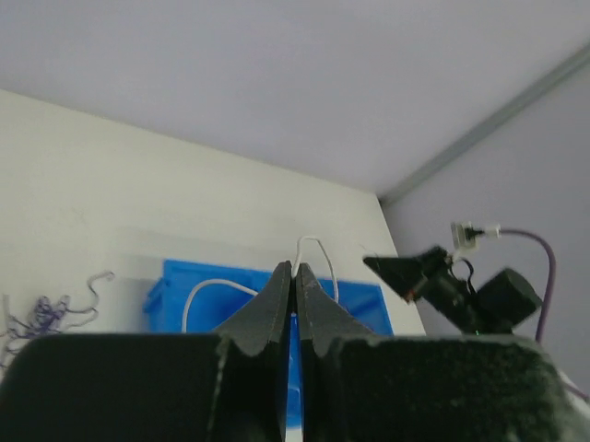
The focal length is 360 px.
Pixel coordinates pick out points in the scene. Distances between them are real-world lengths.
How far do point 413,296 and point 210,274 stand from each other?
31.0cm

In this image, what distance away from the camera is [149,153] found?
717 millimetres

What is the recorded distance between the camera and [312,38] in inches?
25.68

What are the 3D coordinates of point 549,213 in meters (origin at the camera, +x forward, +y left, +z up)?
(0.826, -0.583, 0.031)

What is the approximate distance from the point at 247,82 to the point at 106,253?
41.1 cm

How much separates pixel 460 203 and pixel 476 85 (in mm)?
315

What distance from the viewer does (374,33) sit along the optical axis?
668mm

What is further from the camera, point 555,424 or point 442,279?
point 442,279

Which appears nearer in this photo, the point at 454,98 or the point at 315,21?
the point at 315,21

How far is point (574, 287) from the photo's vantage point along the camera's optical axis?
0.770m

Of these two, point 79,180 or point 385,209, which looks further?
point 385,209

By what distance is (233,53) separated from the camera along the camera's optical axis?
0.648 m

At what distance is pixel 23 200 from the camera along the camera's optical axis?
54.0 centimetres

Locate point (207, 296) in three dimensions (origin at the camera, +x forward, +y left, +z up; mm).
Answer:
(626, 155, -122)

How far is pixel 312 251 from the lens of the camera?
85.7 centimetres

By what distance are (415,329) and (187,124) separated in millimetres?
752

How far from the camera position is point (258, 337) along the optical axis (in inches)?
2.88
